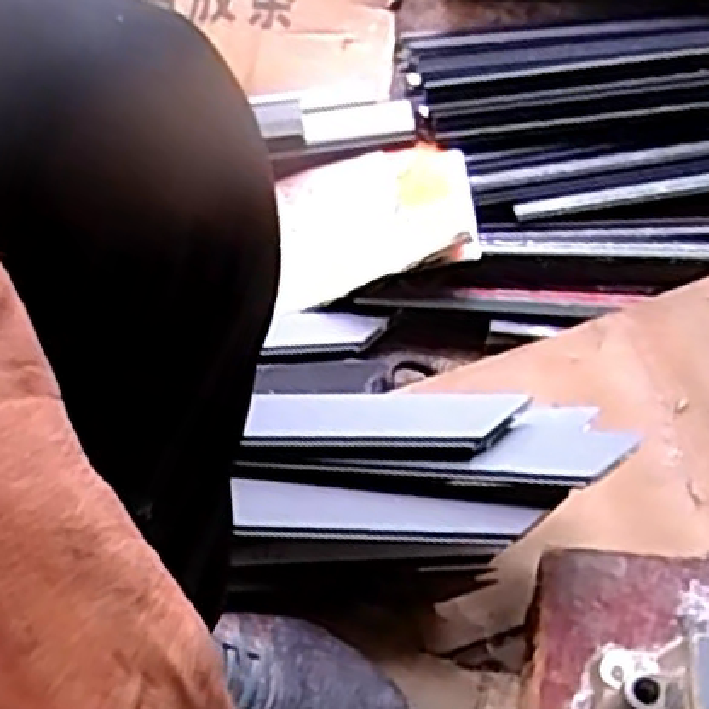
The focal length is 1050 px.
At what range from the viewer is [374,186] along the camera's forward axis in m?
0.846

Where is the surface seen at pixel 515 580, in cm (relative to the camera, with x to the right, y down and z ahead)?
(10.7, 15.2, 70.0)

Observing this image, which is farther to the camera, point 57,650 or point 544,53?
point 544,53

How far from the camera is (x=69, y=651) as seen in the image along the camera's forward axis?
0.620 ft

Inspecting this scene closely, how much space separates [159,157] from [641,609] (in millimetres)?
484

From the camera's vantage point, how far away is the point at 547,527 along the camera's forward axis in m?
0.704

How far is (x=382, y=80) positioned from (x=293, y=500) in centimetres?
42.1

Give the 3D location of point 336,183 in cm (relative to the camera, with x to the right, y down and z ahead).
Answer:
(-1.6, -13.4, 85.3)

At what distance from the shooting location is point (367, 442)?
66.3cm

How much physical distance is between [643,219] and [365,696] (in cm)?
43.4

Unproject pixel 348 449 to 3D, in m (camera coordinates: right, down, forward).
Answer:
(-0.004, 0.061, 0.664)

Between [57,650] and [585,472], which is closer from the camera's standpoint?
[57,650]

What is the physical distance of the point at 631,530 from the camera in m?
0.711

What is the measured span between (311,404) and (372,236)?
0.183 meters

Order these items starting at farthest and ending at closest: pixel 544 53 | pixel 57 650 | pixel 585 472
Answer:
1. pixel 544 53
2. pixel 585 472
3. pixel 57 650

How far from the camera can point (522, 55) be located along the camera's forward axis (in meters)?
0.906

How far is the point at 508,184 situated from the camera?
860 mm

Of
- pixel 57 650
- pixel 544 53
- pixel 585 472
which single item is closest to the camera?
pixel 57 650

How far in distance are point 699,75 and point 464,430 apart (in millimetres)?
414

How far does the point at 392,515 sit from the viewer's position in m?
0.650

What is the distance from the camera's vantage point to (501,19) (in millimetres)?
944

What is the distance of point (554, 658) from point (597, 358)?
22.3cm
